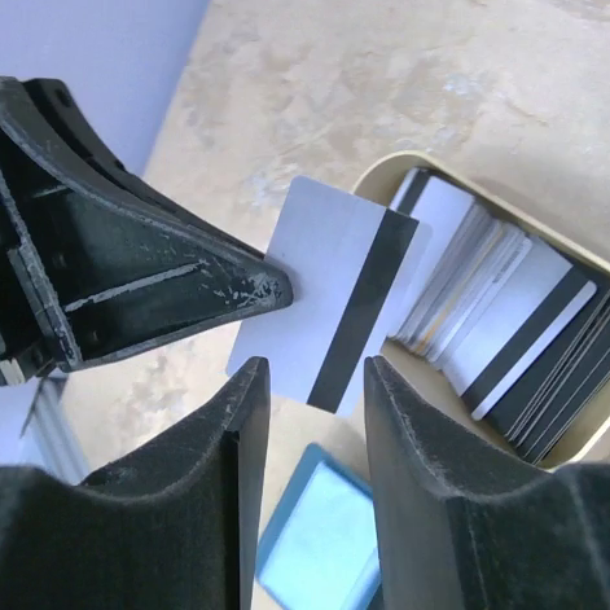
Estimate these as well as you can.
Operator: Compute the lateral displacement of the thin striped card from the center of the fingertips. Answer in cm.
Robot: 0.6 right
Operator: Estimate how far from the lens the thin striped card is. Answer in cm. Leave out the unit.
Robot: 20.7
